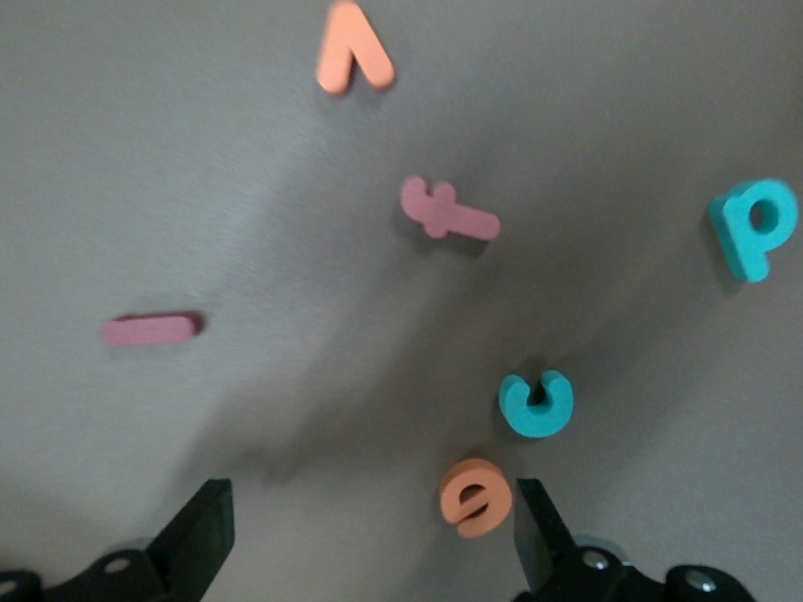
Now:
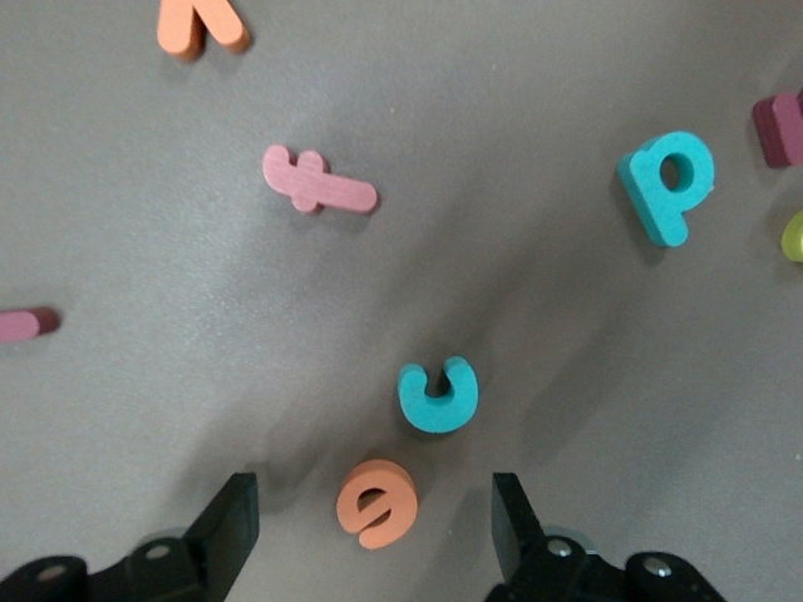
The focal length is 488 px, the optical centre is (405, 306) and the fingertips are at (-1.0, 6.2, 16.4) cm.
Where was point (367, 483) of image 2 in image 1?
[470, 479]
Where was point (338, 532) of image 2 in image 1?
[439, 521]
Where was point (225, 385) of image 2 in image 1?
[342, 386]
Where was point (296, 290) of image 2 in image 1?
[417, 304]
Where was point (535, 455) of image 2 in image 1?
[616, 462]
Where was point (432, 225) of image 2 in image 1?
[541, 252]
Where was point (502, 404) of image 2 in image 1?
[592, 415]
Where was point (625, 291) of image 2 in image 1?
[705, 318]
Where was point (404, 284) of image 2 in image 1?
[513, 303]
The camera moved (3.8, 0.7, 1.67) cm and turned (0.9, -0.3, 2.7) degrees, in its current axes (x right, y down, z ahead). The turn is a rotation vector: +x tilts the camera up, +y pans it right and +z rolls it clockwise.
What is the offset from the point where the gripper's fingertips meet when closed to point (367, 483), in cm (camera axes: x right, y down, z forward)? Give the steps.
Same point in image 1: (470, 479)
Lens distortion: small
With the camera's turn undone = (470, 479) rotated by (-0.9, 0.3, -2.7) degrees = (481, 484)
Shift in x = 481 - 367 = 114 px
Pixels from centre = 481 - 405 = 76 px
Depth = (focal length * move right - pixels from centre * move ahead) / shift = (488 * 3.8 - 76 * 1.67) / 114 = (1854.4 - 126.92) / 114 = 1727.48 / 114 = 15.2 cm
Right of the camera = (x - centre x) * depth / focal length = (367 - 405) * 15.2 / 488 = -1.2 cm
Down from the camera = (y - centre y) * depth / focal length = (483 - 306) * 15.2 / 488 = 5.5 cm
From the fingertips = (right, down, depth) - fingertips = (-1.2, 5.5, 15.2) - (-1.0, 6.2, 16.4) = (-0.2, -0.7, -1.2) cm
Between the fingers? yes
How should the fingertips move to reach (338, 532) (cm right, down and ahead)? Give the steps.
Same point in image 1: (439, 521)
Lens distortion: small
With the camera's turn undone = (439, 521) rotated by (-0.9, 0.3, -2.7) degrees = (452, 528)
Shift in x = 452 - 338 = 114 px
Pixels from centre = 452 - 405 = 47 px
Depth = (focal length * move right - pixels from centre * move ahead) / shift = (488 * 3.8 - 47 * 1.67) / 114 = (1854.4 - 78.49) / 114 = 1775.91 / 114 = 15.6 cm
Right of the camera = (x - centre x) * depth / focal length = (338 - 405) * 15.6 / 488 = -2.1 cm
Down from the camera = (y - centre y) * depth / focal length = (532 - 306) * 15.6 / 488 = 7.2 cm
From the fingertips = (right, down, depth) - fingertips = (-2.1, 7.2, 15.6) - (-1.0, 6.2, 16.4) = (-1.1, 1.0, -0.8) cm
Between the fingers? yes
